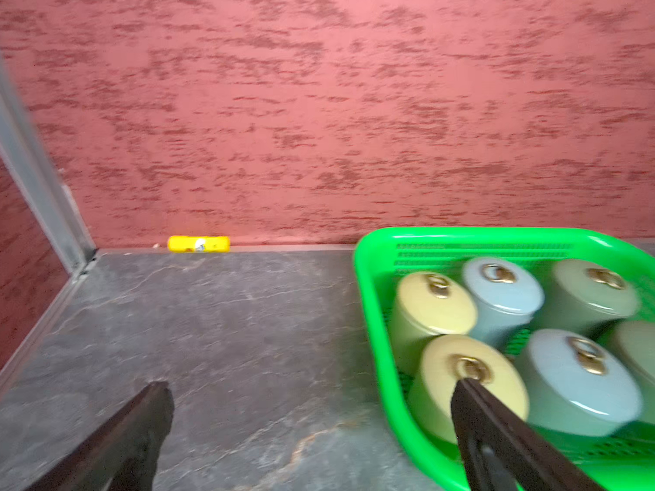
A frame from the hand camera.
Input: what's the forward distance to the blue canister @ (507, 292) from the fingertips along the gripper's pointing direction
Report lengths in inches.
Output: 7.4 in
Input: Homework: in the wrist camera image, how far above or below the gripper axis is the green basket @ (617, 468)? Report lengths in inches.
Output: 5.3 in down
Input: Say whether the grey-green tea canister @ (591, 298) is left of the gripper. Reply YES or NO.
Output: NO
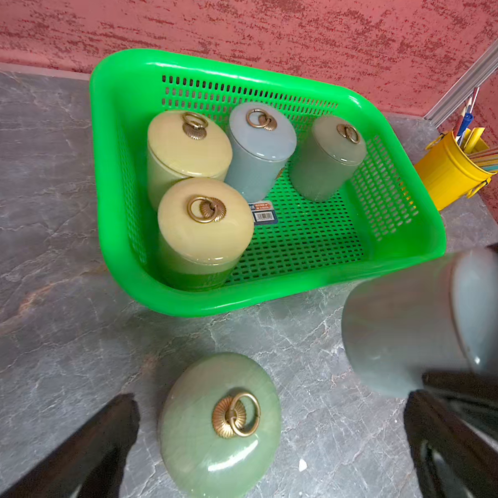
Input: what's the forward distance to the green basket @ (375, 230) from the fingertips along the gripper's pointing direction
Report lengths in inches.
Output: 12.6 in
Input: Homework: in the wrist camera image, how far above or below the gripper axis is the grey canister @ (330, 154)? Report lengths in inches.
Output: 1.1 in up
Input: Say whether the green basket is left of the gripper. Reply YES or NO.
Output: NO
